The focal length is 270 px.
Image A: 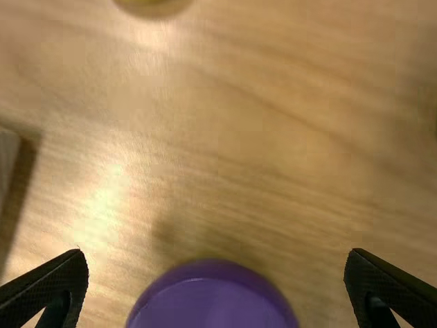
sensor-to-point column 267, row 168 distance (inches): 4.9
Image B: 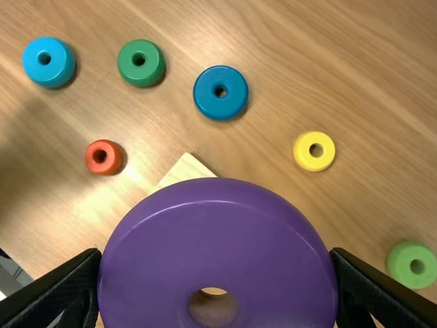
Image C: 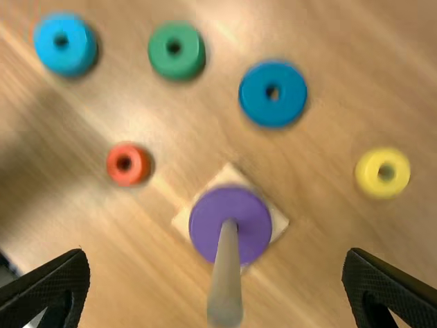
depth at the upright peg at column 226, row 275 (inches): 5.4
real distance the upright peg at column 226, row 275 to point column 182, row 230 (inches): 5.9
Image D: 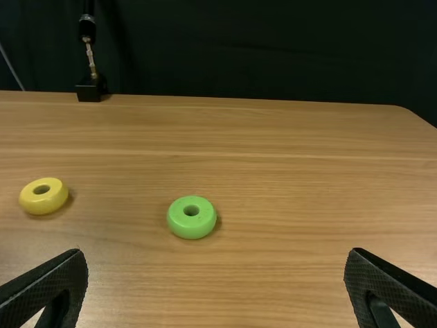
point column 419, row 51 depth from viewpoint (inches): 23.9
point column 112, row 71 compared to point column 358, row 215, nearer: point column 358, row 215
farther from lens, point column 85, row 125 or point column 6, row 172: point column 85, row 125
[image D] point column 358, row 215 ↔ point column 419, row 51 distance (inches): 20.1
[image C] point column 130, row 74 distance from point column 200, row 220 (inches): 6.8
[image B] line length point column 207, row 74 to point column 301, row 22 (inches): 5.6
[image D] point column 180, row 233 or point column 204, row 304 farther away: point column 180, row 233
